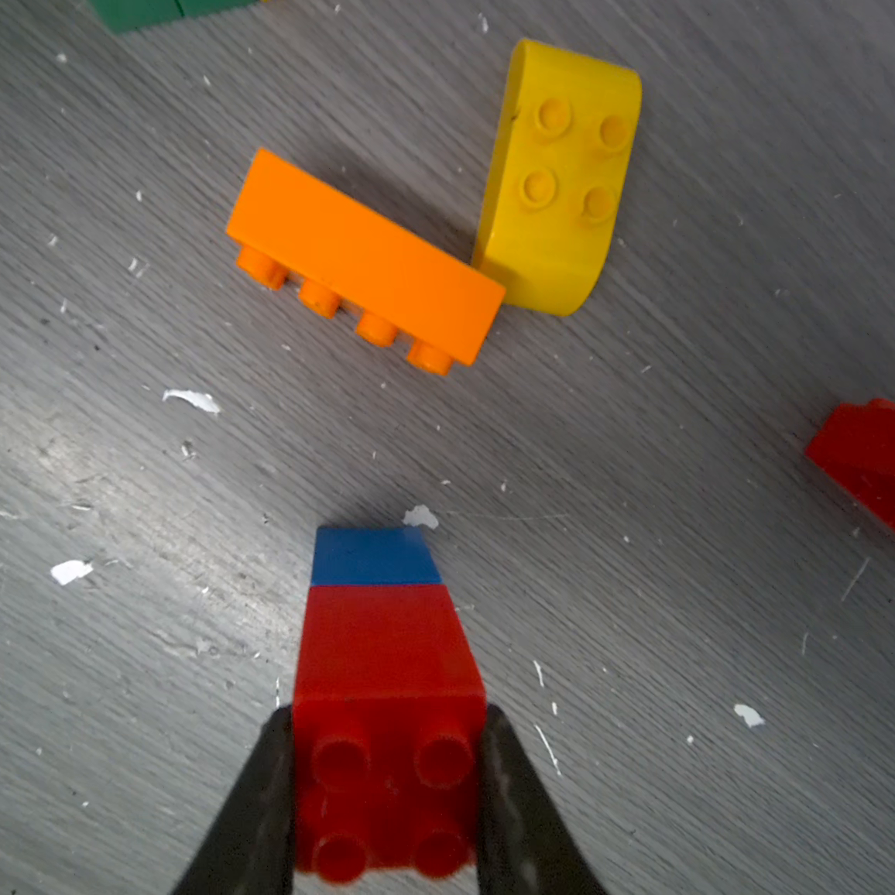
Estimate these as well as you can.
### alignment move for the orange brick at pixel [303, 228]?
Slide 2.1 cm left and 7.5 cm up.

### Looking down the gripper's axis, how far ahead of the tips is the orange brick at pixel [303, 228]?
5.8 cm.

